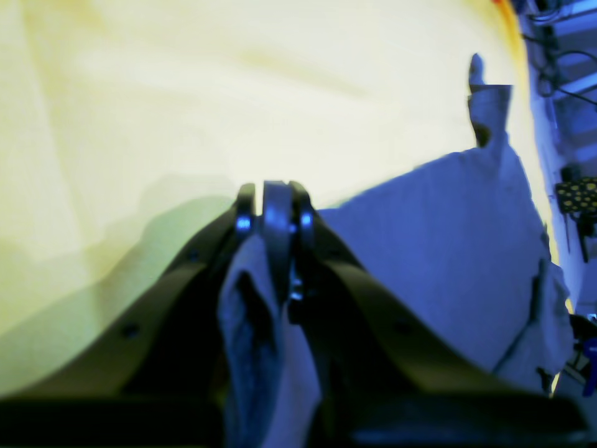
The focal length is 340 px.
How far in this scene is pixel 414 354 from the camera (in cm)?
6.3

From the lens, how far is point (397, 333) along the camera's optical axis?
6.7 cm

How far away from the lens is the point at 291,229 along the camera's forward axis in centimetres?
10.5

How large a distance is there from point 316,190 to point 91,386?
18.1 cm

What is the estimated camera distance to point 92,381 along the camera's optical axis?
0.051m

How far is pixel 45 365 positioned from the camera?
0.354ft

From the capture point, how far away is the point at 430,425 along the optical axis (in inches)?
1.66

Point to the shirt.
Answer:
(452, 249)

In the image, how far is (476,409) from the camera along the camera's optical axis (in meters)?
0.044

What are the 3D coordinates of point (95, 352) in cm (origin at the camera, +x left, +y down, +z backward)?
(3.6, 2.3, -5.7)

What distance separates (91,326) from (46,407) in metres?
0.096

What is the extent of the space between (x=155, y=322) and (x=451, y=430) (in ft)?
0.175

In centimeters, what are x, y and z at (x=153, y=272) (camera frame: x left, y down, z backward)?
(6.1, 2.1, -13.7)

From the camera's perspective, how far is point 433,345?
0.215ft

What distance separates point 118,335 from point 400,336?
5.4cm
